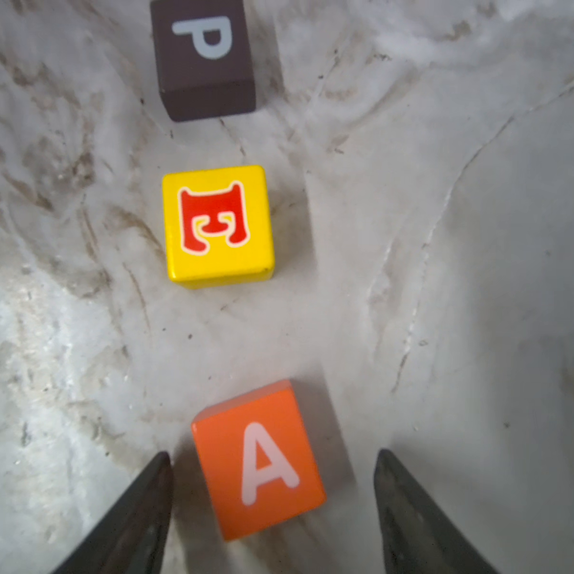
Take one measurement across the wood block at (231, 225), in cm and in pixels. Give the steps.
Actual size: about 2.8 cm
Edge pixels: (165, 233), (270, 221)
Size in pixels = sqrt((270 - 165)^2 + (233 - 221)^2) = 106 px
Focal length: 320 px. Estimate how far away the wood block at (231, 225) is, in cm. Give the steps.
Distance = focal length * actual size / size in pixels = 320 * 2.8 / 106 = 8.5 cm
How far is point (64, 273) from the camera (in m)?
0.104
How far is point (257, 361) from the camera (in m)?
0.103
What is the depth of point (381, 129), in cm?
11.3
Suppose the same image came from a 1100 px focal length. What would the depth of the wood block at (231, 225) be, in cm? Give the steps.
Distance = focal length * actual size / size in pixels = 1100 * 2.8 / 106 = 29.1 cm
